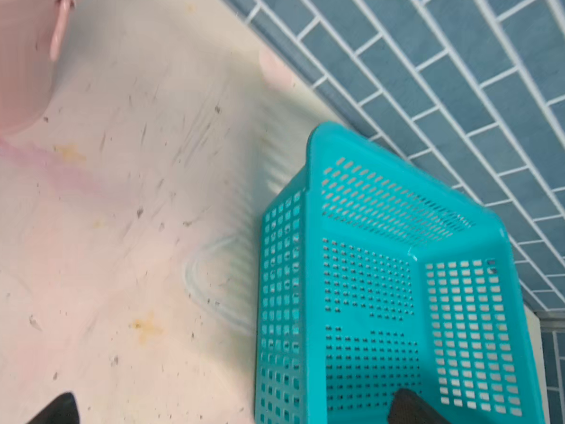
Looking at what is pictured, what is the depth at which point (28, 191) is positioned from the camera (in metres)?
0.196

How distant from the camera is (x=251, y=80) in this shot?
368 millimetres

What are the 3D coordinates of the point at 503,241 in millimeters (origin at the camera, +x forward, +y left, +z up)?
(440, -267, -35)

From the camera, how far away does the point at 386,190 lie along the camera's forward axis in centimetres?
35.3

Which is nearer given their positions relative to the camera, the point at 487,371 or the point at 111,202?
the point at 111,202

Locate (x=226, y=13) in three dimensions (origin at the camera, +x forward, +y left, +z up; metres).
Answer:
(0.365, 0.067, 0.215)

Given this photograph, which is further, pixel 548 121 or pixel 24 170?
pixel 548 121

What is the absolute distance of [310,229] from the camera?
0.740ft

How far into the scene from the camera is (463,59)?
1.291ft

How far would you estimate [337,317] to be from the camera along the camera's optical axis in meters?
0.376

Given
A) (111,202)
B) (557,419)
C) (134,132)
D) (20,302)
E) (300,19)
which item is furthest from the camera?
(557,419)

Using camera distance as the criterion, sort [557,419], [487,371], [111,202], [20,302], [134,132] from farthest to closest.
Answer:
[557,419]
[487,371]
[134,132]
[111,202]
[20,302]

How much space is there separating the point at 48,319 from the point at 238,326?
15.1 cm

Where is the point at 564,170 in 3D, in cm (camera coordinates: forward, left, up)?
(50.4, -38.1, 5.4)

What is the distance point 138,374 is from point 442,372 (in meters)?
0.405

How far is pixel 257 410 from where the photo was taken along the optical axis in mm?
266

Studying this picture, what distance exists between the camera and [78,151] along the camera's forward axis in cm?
22.3

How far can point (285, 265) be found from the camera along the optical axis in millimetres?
261

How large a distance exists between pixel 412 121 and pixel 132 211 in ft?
1.315

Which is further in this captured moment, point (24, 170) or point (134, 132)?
point (134, 132)

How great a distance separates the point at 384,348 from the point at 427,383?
8.8 cm

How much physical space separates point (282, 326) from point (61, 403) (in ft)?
0.612

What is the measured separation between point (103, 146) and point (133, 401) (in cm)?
18.2
